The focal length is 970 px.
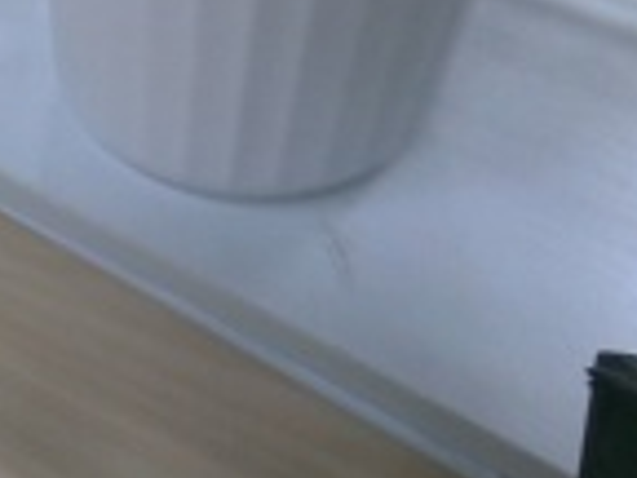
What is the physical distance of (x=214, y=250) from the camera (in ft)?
0.605

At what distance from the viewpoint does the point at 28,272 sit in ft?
0.636

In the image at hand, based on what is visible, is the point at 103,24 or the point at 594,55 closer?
the point at 103,24

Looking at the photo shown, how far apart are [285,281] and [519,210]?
5.2 centimetres

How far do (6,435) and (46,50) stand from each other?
9.4cm

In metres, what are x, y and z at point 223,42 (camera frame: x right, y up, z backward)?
(-0.017, 0.033, -0.165)

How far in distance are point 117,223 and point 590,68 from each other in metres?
0.118

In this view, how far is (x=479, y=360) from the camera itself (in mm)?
178

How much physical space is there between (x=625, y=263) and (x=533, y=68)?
5.8cm

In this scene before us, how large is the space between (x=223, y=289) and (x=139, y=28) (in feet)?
0.160

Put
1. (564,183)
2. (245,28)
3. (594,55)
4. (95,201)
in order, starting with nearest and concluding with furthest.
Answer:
(245,28), (95,201), (564,183), (594,55)

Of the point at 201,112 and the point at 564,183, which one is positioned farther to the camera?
the point at 564,183

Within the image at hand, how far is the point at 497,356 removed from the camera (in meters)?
0.179

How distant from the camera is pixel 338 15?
16.4 centimetres

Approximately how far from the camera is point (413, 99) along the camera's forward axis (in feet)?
0.634

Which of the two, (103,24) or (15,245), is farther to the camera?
(15,245)

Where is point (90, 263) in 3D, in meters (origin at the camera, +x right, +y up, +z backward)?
(-0.048, -0.005, -0.198)

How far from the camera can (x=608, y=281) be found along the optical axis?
195 mm

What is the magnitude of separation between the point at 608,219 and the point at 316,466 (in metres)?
0.079

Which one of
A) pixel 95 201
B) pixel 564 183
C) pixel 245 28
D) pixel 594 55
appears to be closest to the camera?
pixel 245 28

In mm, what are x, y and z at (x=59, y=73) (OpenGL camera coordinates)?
(-55, 36, -204)

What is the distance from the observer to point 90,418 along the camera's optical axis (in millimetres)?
174

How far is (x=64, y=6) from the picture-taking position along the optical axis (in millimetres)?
180
